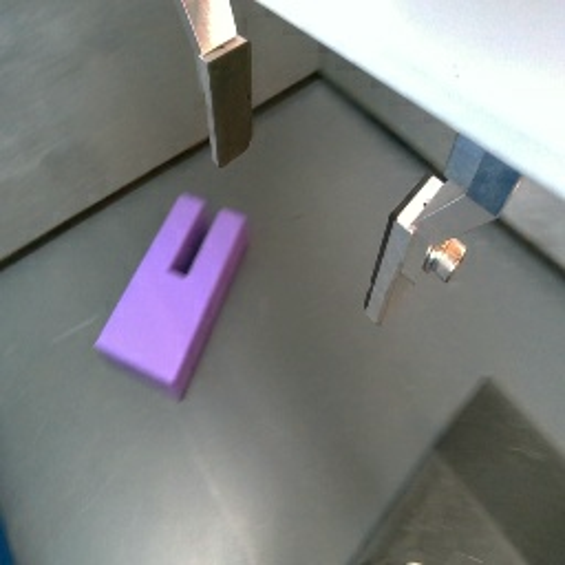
### What's the distance to the surface at (480, 49) from the camera position? No need to be exact. Tell me briefly.
Roughly 0.06 m.

### I'd like the distance from the camera to the surface at (241, 177). No need to be exact. Tell me briefly.
About 0.29 m.

### depth check: the surface at (312, 349) vs the surface at (84, 175), which is farther
Tell me briefly.
Probably the surface at (84, 175).

